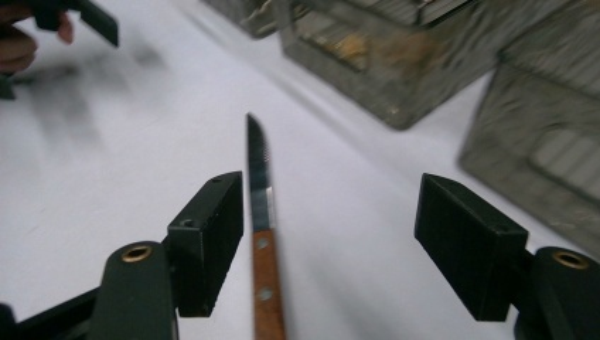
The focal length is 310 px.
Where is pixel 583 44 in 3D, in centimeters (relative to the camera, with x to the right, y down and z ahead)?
(20.3, -9.0, 21.8)

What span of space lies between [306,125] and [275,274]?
0.376 feet

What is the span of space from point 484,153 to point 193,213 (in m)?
0.160

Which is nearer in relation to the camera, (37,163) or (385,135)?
(385,135)

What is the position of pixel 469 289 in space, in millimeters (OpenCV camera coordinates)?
(43, 30, 76)

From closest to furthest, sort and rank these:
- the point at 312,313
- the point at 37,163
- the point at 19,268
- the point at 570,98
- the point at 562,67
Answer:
the point at 570,98, the point at 312,313, the point at 19,268, the point at 562,67, the point at 37,163

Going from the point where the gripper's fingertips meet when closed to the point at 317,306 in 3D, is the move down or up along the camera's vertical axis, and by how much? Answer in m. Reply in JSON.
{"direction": "down", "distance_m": 0.059}

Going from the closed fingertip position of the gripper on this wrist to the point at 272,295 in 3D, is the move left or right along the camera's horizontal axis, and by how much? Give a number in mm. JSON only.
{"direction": "left", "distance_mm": 22}

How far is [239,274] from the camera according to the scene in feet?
0.546

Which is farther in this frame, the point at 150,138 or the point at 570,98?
the point at 150,138

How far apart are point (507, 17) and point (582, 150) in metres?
0.122

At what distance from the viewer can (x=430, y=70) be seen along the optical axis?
18.2 centimetres

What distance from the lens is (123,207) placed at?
0.204 m

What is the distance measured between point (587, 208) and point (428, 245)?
10.1 cm

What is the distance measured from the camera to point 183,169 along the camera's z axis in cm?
21.8

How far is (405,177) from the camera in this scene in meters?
0.190

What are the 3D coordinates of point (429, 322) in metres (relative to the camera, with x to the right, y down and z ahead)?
(0.060, 0.070, 0.141)

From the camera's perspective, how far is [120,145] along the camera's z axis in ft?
0.796

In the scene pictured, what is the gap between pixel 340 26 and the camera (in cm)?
19.8

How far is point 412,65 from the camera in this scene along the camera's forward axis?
173 mm

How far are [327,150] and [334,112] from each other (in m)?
0.038

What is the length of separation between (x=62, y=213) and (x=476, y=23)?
29.2cm

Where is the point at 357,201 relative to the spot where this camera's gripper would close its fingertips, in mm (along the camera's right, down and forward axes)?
(26, 10, 72)

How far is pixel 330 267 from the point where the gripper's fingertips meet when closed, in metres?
0.066

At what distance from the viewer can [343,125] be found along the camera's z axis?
0.734 ft

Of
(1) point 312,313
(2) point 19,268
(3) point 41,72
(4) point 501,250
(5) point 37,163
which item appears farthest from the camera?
(3) point 41,72

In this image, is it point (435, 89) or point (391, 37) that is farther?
point (435, 89)
